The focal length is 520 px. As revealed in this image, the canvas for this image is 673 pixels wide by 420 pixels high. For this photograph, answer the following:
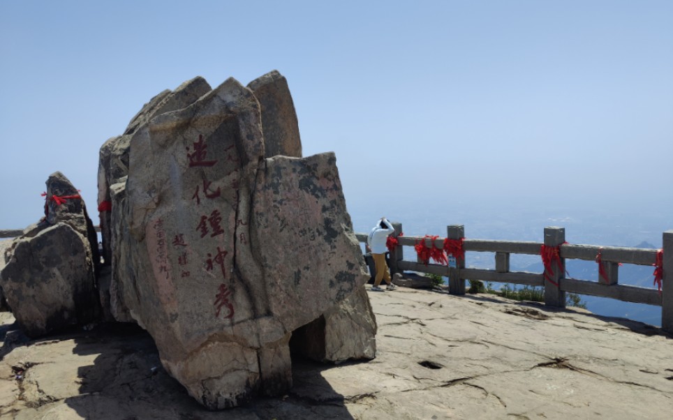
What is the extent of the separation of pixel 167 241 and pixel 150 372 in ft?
4.81

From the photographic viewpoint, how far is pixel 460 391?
466 cm

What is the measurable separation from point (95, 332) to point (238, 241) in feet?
9.46

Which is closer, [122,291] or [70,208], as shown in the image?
[122,291]

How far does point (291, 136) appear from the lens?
5.43m

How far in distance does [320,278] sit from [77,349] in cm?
295

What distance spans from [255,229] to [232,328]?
818 millimetres

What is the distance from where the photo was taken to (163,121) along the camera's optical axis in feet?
14.0

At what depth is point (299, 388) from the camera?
4.62 m

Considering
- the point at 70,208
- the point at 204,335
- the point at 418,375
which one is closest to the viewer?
the point at 204,335

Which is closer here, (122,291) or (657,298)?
(122,291)

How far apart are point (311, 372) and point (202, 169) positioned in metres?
2.20

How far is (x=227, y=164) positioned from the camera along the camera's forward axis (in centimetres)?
439

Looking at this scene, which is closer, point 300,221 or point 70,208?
point 300,221

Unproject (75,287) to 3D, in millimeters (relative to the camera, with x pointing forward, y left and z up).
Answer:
(6121, 3051, -903)

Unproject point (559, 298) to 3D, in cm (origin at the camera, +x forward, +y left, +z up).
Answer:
(800, -341, -135)

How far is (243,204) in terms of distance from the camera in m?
4.38

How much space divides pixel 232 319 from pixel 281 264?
59 centimetres

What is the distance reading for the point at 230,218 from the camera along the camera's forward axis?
4.34 meters

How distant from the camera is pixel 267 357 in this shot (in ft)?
14.5

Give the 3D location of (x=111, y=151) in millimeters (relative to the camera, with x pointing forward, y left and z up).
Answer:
(6484, 2790, 731)

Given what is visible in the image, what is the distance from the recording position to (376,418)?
13.5 ft

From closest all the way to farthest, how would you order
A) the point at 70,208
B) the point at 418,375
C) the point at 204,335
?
the point at 204,335 < the point at 418,375 < the point at 70,208
